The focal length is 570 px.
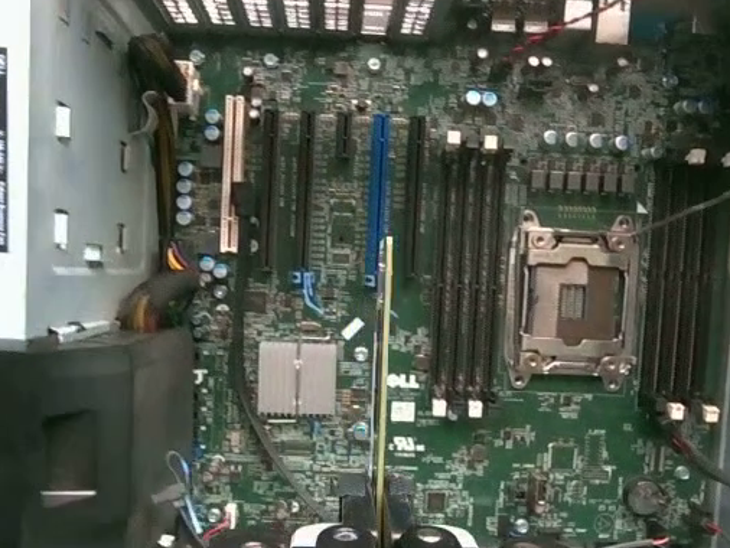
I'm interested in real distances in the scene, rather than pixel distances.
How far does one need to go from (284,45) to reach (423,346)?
191 mm

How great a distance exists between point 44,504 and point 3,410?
36 mm

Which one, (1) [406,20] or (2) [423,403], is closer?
(1) [406,20]

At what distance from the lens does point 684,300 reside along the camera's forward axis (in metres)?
0.339

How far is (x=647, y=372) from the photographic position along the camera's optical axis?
13.24 inches

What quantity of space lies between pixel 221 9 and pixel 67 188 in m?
0.141

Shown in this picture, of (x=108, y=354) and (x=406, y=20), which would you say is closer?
(x=108, y=354)

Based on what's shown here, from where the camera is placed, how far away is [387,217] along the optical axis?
1.087ft

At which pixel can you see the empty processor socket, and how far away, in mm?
(572,306), 336 mm

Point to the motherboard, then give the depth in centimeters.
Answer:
(315, 240), 32.9 centimeters

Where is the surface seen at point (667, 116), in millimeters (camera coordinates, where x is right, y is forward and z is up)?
(176, 341, 92)

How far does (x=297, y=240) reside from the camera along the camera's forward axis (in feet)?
1.051

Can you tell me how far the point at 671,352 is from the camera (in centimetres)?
33.8

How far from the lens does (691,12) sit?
0.322m

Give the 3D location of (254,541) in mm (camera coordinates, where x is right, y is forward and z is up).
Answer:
(-20, 98, -48)

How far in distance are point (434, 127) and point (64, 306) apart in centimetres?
22.0

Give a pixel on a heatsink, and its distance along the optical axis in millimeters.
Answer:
[296, 377], 320 millimeters

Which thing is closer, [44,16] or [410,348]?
[44,16]

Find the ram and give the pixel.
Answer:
(383, 387)

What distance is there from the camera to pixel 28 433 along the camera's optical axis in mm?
177

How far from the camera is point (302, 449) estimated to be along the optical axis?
329mm
